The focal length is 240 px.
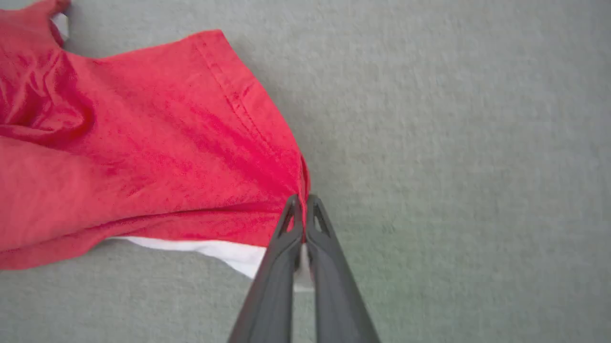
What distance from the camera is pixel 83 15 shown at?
18.3 centimetres

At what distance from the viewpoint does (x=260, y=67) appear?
0.487 ft

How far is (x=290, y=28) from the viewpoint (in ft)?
0.506

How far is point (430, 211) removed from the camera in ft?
0.400

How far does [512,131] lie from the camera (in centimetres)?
12.5

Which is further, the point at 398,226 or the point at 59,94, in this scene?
the point at 59,94

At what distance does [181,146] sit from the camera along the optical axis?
14.1 cm

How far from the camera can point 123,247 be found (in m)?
0.138

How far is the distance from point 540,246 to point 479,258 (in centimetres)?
3.1

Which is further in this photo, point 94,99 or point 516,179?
point 94,99

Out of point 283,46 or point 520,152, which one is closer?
point 520,152

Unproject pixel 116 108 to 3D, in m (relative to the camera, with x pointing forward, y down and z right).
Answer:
(0.148, -0.039, -0.120)

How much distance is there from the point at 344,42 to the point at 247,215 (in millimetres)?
121

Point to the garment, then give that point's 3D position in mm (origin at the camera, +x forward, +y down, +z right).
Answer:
(142, 143), at (144, -17, -99)

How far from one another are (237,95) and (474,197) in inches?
5.61

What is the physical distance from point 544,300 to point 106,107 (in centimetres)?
27.2

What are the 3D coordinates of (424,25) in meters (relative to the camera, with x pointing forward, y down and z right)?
(0.146, -0.092, 0.077)

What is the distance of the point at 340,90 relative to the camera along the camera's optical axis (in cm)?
13.9
